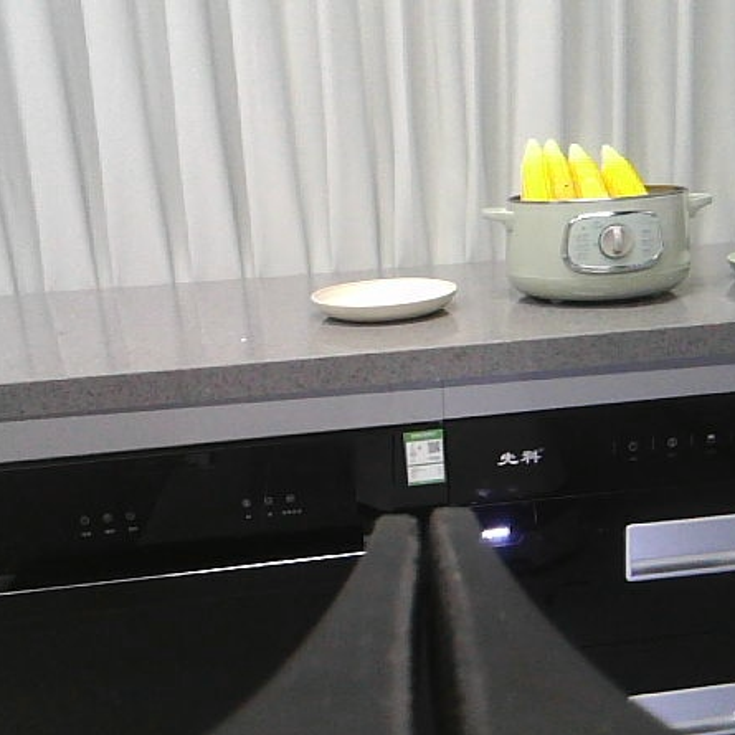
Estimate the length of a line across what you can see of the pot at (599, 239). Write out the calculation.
Physical span ≈ 12.0 cm
Opposite edges: (596, 200), (605, 299)
Span in the image = √((605 - 596)² + (299 - 200)²) = 99 px
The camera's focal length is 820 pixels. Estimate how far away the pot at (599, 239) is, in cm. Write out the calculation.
Distance from the camera = focal length × physical span / span in the image = 820 × 12.0 / 99 = 99.4 cm
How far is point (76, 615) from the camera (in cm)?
92.4
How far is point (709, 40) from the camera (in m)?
1.471
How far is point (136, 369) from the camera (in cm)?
88.1
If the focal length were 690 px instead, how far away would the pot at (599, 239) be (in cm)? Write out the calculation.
Distance from the camera = focal length × physical span / span in the image = 690 × 12.0 / 99 = 83.6 cm
